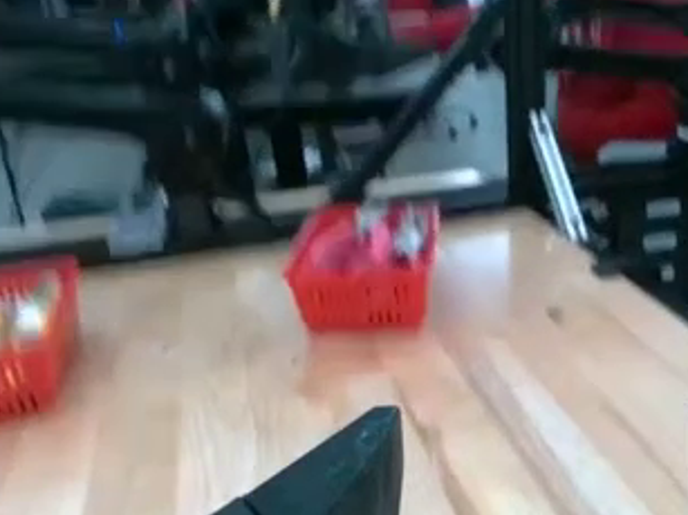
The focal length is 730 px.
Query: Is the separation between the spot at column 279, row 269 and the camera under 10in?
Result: No
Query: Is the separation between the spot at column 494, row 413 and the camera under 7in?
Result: No
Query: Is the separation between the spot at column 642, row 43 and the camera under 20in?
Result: No
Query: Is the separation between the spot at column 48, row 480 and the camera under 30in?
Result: Yes
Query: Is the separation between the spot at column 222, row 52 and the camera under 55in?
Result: Yes
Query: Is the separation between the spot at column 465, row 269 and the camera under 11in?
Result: No
